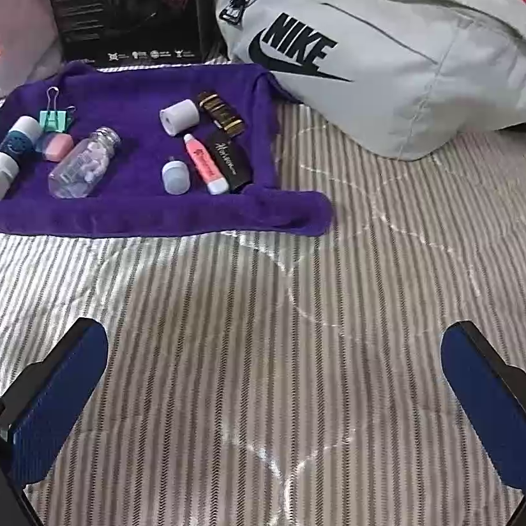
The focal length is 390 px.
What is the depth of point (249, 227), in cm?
31.6
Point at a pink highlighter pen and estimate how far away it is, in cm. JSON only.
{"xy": [208, 171], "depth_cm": 34.5}
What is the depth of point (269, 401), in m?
0.232
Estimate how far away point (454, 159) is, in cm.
38.7
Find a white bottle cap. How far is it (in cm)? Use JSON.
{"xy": [179, 116], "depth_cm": 38.1}
